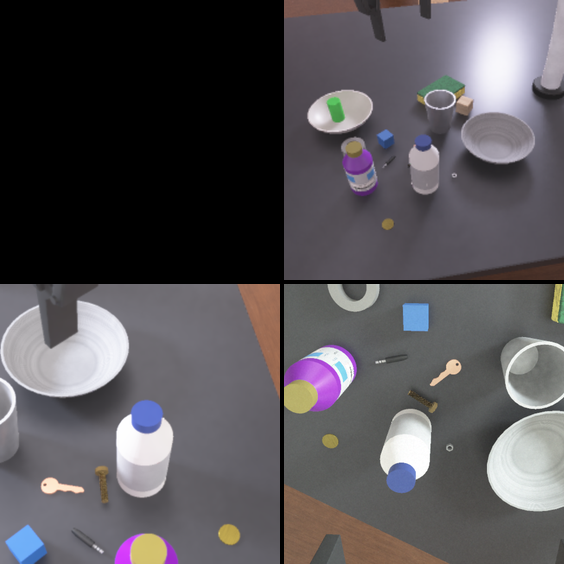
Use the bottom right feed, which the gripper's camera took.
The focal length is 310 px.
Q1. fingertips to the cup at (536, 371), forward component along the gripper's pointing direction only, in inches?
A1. 11.2

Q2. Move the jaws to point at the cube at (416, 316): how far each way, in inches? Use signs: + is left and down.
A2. (+1.6, -2.7)

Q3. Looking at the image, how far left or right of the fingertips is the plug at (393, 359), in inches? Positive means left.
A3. +2.9

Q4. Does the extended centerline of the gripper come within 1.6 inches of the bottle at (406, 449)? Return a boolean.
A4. false

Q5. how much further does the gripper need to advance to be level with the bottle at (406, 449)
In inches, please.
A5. 7.7

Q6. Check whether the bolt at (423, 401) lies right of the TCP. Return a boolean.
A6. false

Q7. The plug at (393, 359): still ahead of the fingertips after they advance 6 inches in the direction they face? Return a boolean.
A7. true

